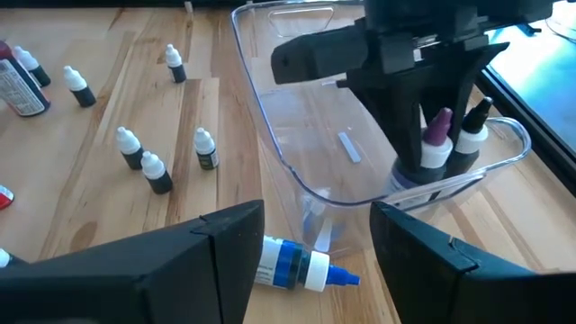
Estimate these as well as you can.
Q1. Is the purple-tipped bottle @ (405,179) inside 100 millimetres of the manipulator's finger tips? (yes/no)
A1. no

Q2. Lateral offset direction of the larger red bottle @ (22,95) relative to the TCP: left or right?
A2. left

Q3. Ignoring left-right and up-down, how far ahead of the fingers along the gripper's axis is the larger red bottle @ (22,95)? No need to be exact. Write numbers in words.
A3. two hundred eighteen millimetres

